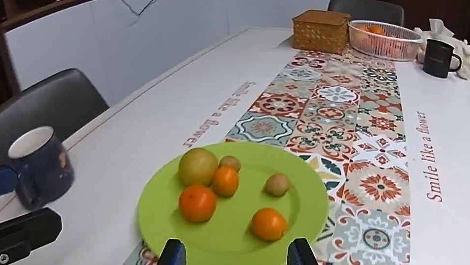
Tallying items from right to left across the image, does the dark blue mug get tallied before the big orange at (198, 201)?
No.

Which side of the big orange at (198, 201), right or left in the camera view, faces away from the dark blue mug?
Right.

